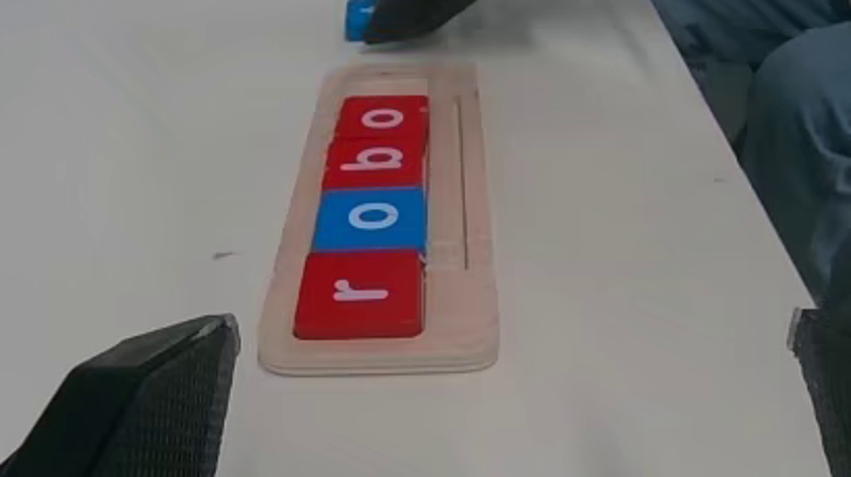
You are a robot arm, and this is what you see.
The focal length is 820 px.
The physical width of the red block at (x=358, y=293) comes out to 3 cm.
